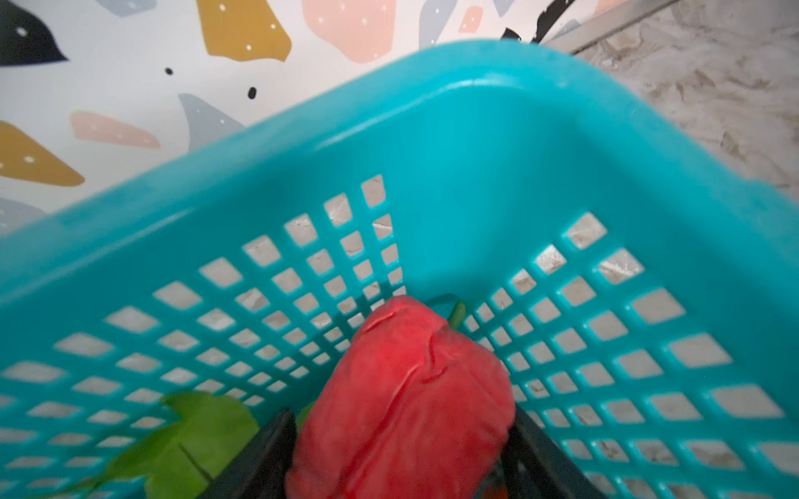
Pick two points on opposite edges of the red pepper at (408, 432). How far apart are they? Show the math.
True size: about 4.7 cm
Edges: (326, 384), (483, 476)
Size in pixels = sqrt((483 - 326)^2 + (476 - 384)^2) = 182 px
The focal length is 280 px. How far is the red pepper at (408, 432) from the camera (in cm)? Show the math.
Depth = focal length * true size / size in pixels = 280 * 4.7 / 182 = 7.2 cm
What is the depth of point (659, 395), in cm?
6.8
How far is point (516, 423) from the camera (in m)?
0.072
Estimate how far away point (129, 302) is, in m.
0.063
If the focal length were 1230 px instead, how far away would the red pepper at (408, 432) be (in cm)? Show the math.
Depth = focal length * true size / size in pixels = 1230 * 4.7 / 182 = 31.8 cm
